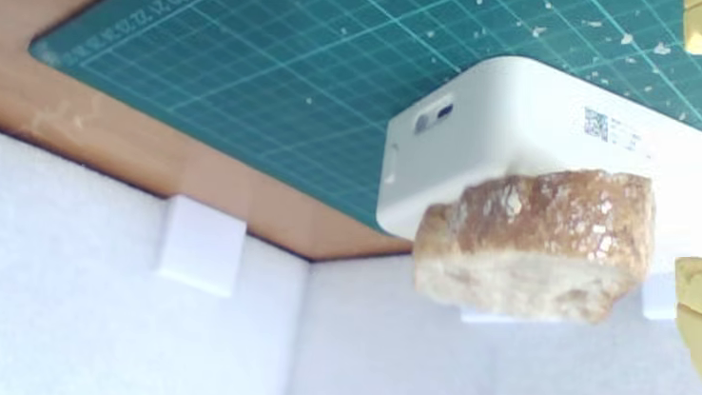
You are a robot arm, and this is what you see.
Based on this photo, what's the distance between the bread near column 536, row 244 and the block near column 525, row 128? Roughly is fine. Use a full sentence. The block near column 525, row 128 lies at a distance from the bread near column 536, row 244 of about 59 mm.
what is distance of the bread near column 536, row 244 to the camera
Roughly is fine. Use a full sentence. From where the picture was taken, the bread near column 536, row 244 is about 268 mm away.
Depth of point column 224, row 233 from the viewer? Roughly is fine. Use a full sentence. The z-distance from the camera to point column 224, row 233 is 605 mm.
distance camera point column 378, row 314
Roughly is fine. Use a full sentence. Point column 378, row 314 has a depth from the camera of 618 mm.
